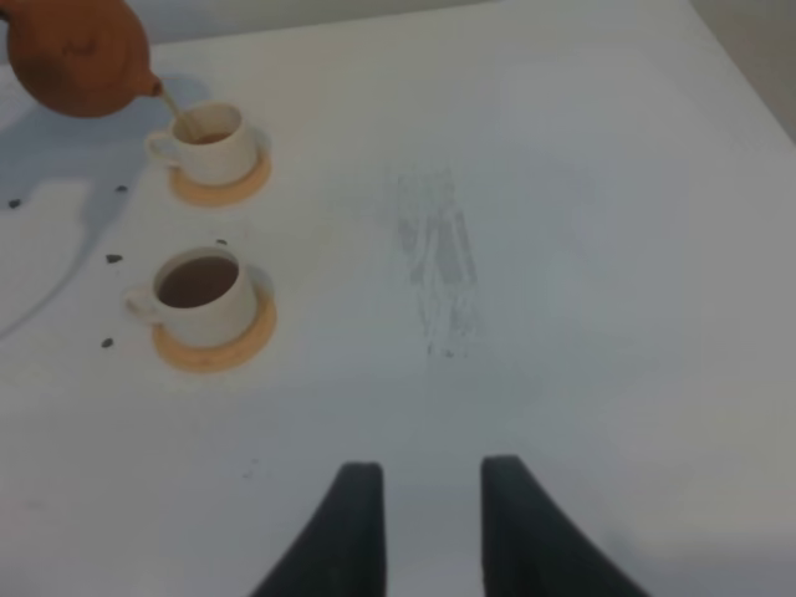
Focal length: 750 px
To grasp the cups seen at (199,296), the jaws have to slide left.
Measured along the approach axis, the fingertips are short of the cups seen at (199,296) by 29.4 cm.
